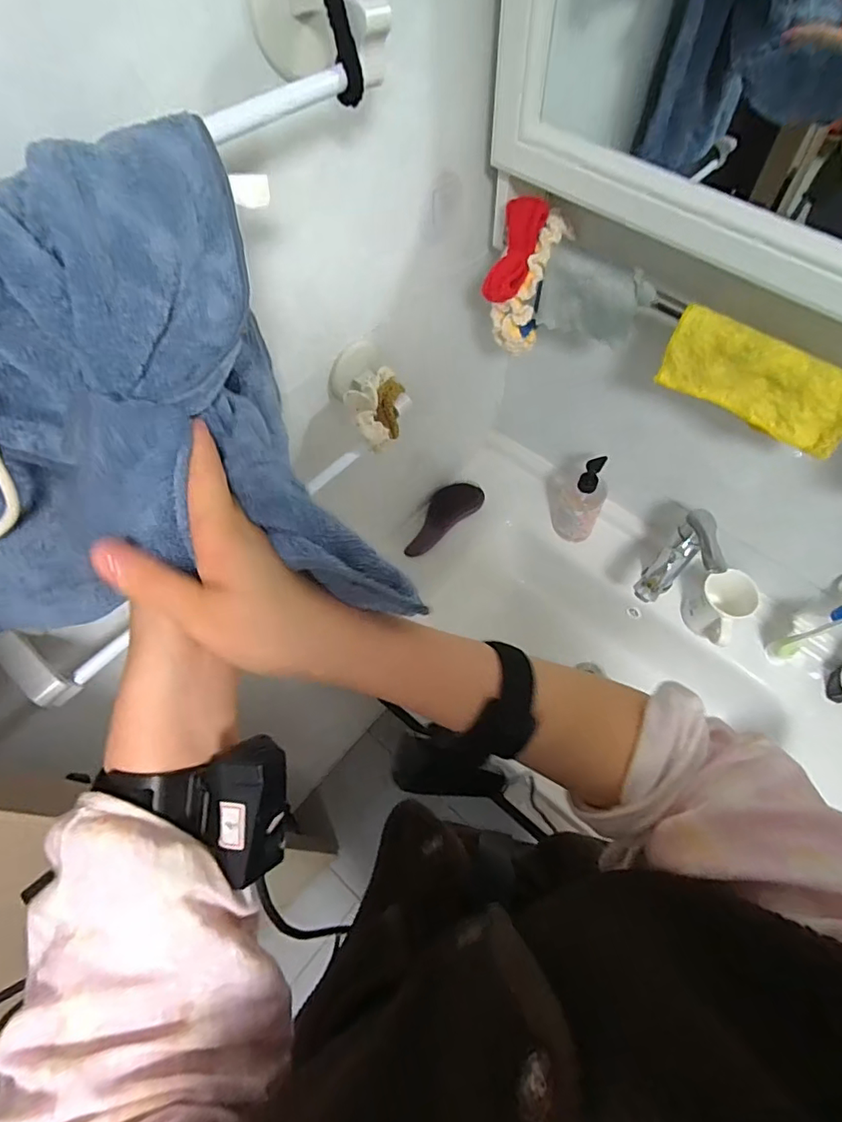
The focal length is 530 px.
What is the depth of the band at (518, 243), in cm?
57.7
